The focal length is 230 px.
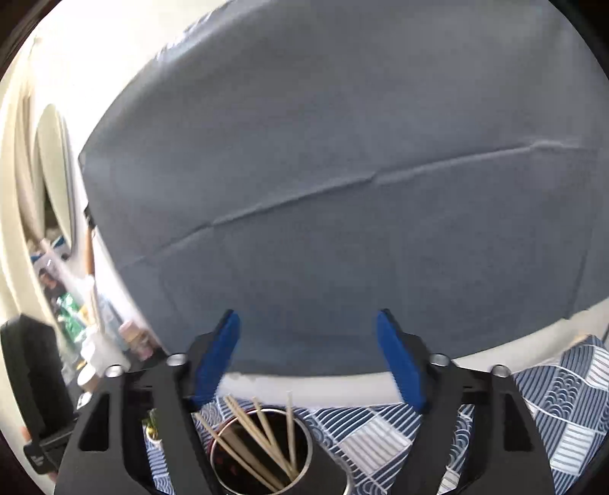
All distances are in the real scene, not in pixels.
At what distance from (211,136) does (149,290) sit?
34.9 centimetres

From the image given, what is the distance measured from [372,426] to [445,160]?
1.161 ft

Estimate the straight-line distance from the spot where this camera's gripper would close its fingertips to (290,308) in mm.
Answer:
196

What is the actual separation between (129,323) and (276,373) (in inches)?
16.38

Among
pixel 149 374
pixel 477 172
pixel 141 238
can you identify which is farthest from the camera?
pixel 141 238

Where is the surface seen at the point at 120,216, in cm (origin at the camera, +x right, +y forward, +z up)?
(-35.8, 35.0, 7.2)

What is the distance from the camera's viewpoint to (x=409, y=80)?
16.8 centimetres

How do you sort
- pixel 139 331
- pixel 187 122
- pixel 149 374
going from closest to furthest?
pixel 149 374 < pixel 187 122 < pixel 139 331

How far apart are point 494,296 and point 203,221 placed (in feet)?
1.34

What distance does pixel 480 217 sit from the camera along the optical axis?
0.671ft

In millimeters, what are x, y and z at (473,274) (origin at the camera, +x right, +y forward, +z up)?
(208, 233, -25)

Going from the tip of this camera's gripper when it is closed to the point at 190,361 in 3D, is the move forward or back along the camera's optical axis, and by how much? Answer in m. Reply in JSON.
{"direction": "back", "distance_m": 0.053}

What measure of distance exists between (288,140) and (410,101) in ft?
0.44

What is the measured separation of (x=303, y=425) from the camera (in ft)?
0.54

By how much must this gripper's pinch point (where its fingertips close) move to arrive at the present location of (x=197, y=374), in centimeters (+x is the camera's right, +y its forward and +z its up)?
(-3.9, -5.9, -0.7)

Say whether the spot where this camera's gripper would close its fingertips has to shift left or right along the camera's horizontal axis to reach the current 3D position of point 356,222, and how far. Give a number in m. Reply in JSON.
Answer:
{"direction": "right", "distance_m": 0.055}

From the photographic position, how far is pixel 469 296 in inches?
9.66

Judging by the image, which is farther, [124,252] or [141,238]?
[124,252]

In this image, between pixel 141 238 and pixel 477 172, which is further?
pixel 141 238

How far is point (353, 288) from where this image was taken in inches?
11.10

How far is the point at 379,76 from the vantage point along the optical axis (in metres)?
0.17

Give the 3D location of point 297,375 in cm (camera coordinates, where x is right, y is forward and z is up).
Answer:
(-1.2, 39.5, -22.6)

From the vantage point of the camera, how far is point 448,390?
5.7 cm

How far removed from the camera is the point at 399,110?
0.18 m

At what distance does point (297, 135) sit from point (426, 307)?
0.842 feet

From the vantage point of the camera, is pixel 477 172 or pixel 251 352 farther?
pixel 251 352

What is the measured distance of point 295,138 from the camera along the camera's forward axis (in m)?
0.22
